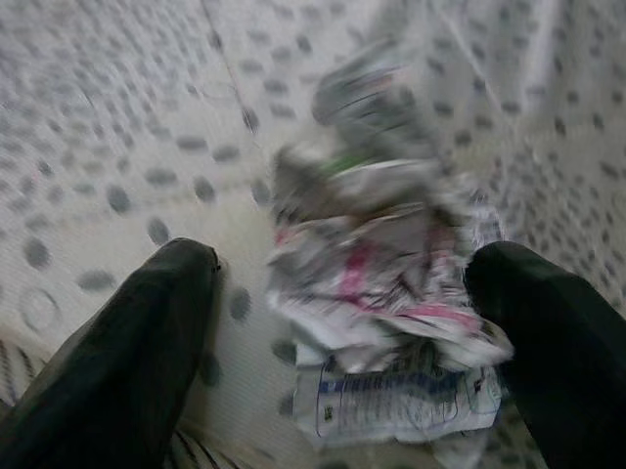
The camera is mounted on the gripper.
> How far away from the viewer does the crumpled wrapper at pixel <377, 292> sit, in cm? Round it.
8cm
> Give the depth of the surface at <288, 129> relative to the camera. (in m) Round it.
0.12m
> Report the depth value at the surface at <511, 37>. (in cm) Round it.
16cm
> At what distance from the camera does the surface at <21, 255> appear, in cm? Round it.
9cm
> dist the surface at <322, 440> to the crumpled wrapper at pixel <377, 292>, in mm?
34mm
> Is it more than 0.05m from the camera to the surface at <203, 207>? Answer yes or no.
Yes
